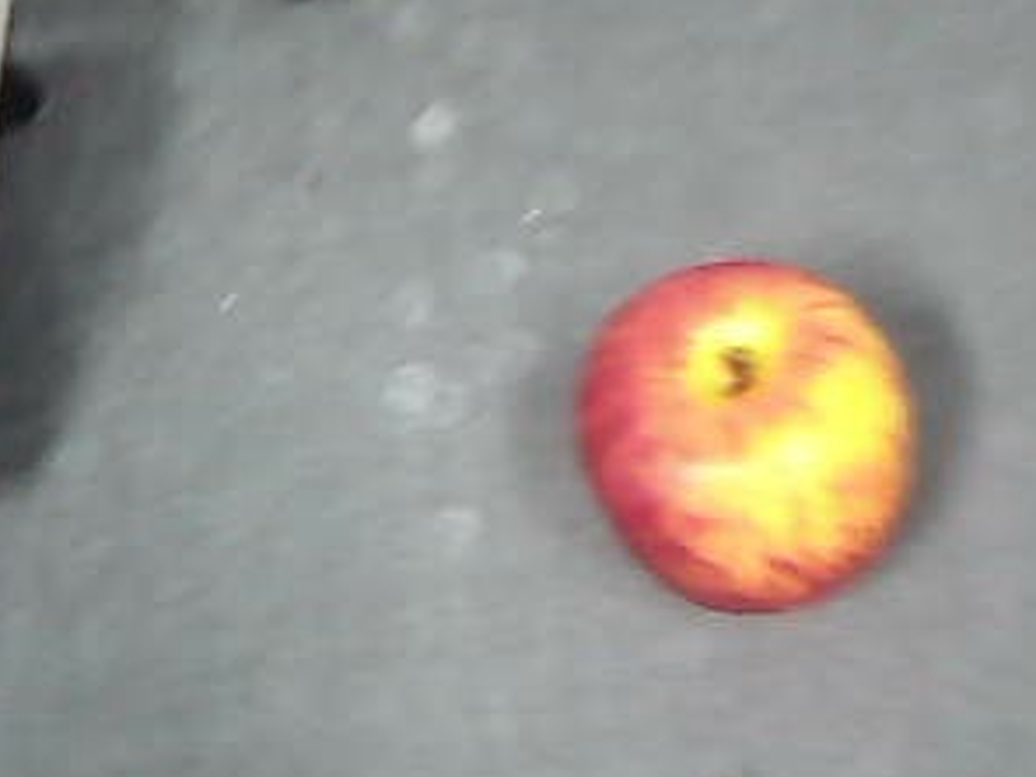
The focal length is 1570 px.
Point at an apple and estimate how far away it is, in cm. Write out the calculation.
Location: (743, 397)
Edges: (745, 260), (745, 610)
Span in pixels = 610 - 260 = 350 px
True span: about 7.9 cm
Depth = focal length * true span / span in pixels = 1570 * 7.9 / 350 = 35.4 cm
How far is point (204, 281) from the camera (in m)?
0.473
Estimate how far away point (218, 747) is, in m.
0.400
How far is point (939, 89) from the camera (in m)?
0.431
